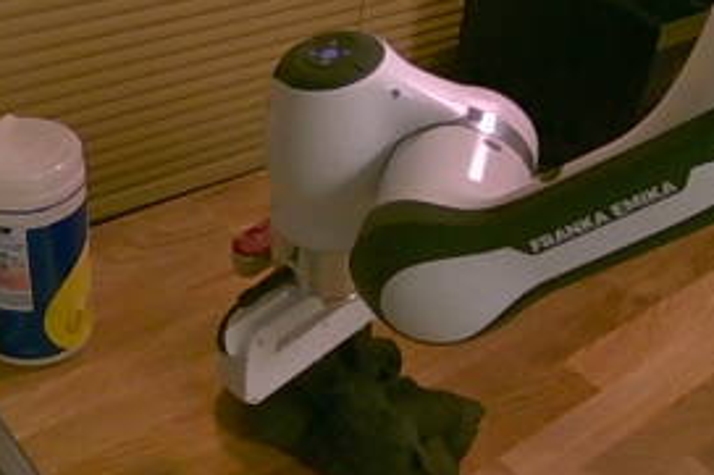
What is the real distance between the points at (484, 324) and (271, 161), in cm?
18.0
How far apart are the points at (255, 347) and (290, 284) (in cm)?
5.2
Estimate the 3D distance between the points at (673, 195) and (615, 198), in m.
0.028
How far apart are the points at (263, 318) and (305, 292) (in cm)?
3.8
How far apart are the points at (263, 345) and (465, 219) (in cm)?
21.6
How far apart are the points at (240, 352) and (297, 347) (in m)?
0.051
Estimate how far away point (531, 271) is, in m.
0.573
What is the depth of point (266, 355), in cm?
73.9
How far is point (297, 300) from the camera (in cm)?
73.6
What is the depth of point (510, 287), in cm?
57.9
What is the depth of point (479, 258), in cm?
57.1
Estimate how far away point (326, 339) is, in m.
0.785
